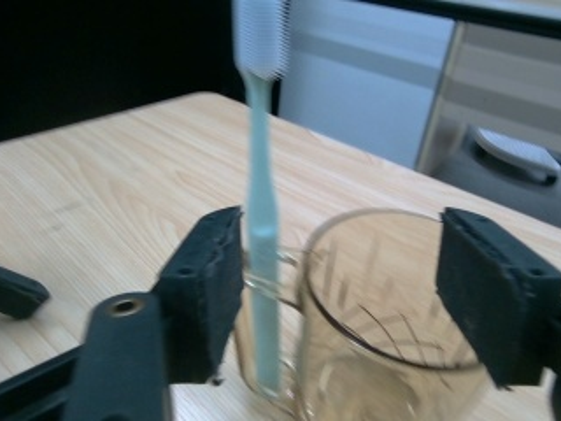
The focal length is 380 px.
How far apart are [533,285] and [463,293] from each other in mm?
22

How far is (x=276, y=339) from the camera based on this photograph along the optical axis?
0.17 meters

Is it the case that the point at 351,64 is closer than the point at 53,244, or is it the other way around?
the point at 53,244

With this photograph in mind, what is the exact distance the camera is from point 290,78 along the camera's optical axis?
5.635 feet

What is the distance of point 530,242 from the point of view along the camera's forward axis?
321mm

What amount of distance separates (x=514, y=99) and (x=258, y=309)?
54.98 inches

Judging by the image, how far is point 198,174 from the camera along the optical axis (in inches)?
14.85

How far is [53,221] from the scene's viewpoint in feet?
1.00

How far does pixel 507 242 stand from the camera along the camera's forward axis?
7.9cm

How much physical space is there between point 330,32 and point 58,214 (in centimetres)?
144.5

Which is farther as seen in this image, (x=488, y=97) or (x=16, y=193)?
(x=488, y=97)

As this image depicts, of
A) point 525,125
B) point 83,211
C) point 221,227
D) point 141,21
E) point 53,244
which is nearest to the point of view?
point 221,227

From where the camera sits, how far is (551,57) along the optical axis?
1.11 m

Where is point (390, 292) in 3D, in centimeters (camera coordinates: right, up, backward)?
(5.4, -4.0, -18.4)

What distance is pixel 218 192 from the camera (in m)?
0.35

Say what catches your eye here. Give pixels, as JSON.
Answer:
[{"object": "clear glass cup", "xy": [376, 323]}]

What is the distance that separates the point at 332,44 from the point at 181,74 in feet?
2.04

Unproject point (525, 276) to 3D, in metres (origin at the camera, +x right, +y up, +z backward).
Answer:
(0.045, -0.012, -0.066)
